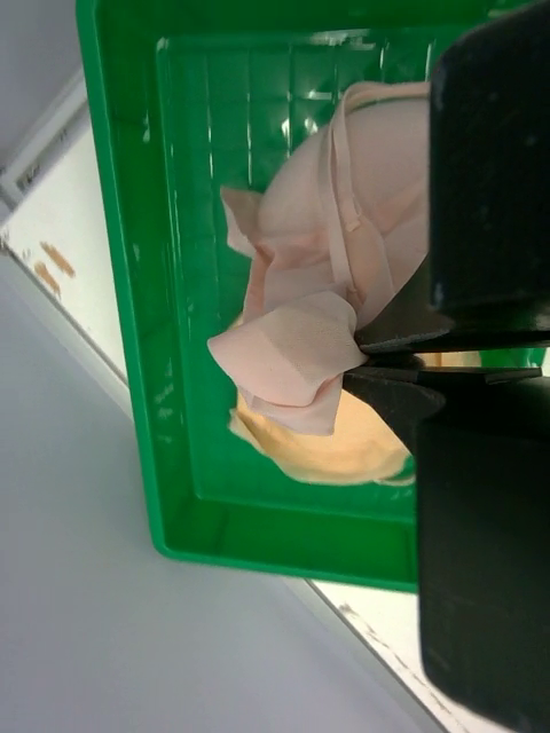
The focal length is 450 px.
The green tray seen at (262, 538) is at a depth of 14.0 in.
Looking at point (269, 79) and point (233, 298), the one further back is point (233, 298).
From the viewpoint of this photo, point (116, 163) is 9.7 in away.
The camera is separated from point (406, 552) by 13.4 in.
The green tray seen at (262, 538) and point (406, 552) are 4.4 in apart.
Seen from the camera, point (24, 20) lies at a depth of 10.1 in.
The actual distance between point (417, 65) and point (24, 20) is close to 8.9 in.
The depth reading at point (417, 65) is 9.8 in.
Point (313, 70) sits 10.2 in from the camera.
